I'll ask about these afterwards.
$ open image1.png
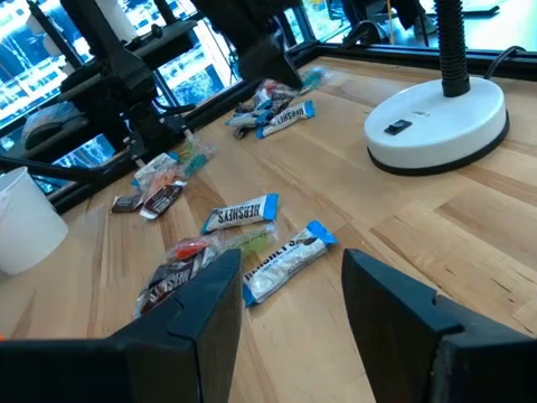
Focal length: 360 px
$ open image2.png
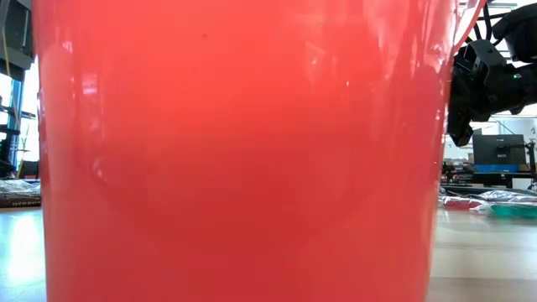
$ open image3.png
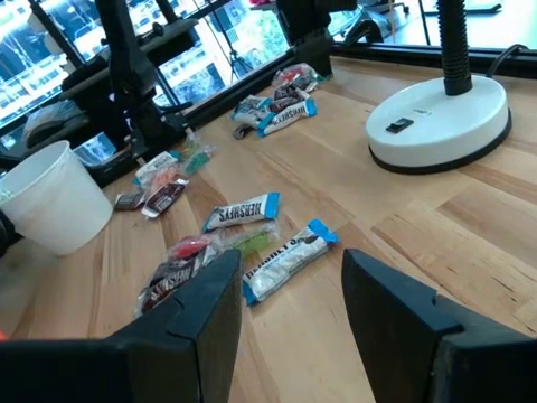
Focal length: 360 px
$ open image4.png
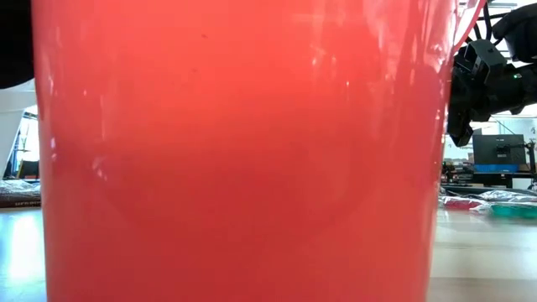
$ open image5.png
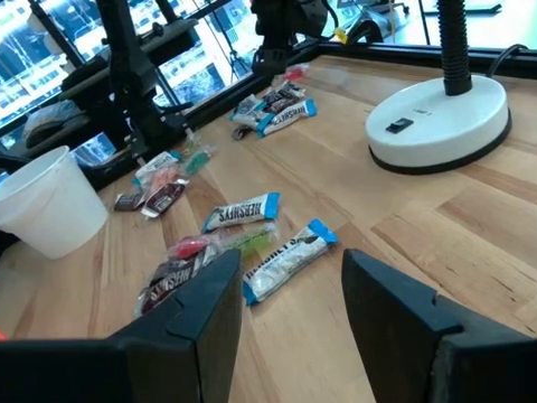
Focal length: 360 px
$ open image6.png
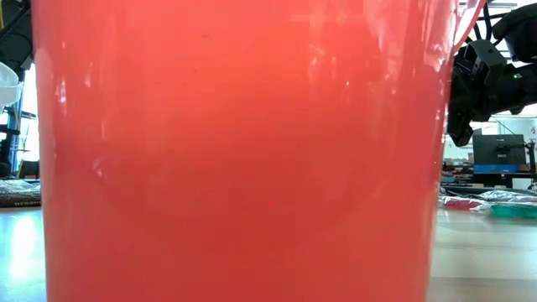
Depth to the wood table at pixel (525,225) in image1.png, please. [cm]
The distance between the lens and the wood table at pixel (525,225) in image1.png is 24.4 cm.
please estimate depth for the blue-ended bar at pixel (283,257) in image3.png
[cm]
The blue-ended bar at pixel (283,257) in image3.png lies at roughly 29.9 cm from the camera.
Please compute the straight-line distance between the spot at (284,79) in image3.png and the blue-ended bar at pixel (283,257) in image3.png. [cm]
As the crow flies, the spot at (284,79) in image3.png to the blue-ended bar at pixel (283,257) in image3.png is 45.2 cm.
